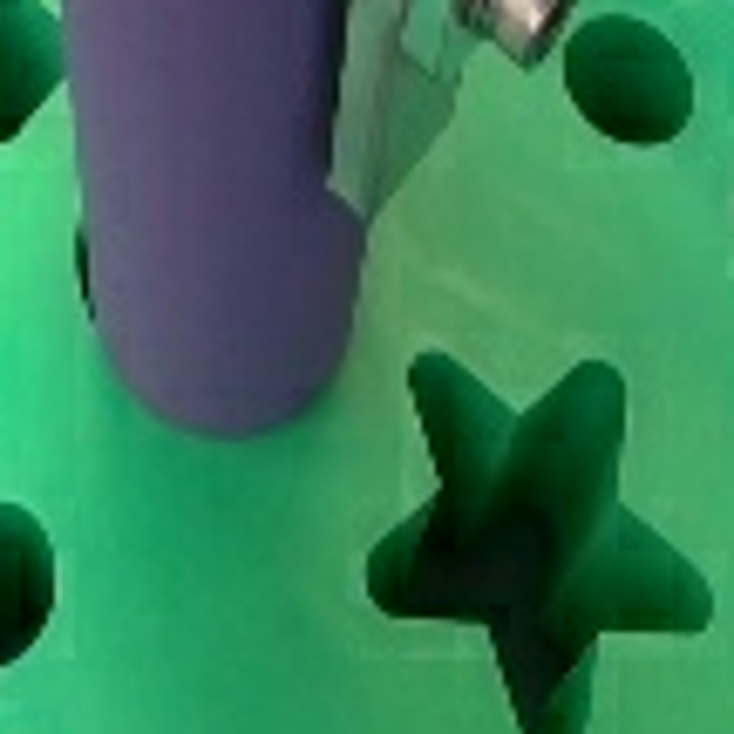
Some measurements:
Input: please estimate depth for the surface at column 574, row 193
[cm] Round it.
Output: 21 centimetres
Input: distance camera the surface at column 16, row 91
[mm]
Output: 237 millimetres
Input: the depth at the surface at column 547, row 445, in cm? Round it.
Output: 22 centimetres
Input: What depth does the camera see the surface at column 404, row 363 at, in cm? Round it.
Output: 19 centimetres
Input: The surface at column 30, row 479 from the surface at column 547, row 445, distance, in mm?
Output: 100 millimetres
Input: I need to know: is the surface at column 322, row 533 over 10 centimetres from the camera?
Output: Yep
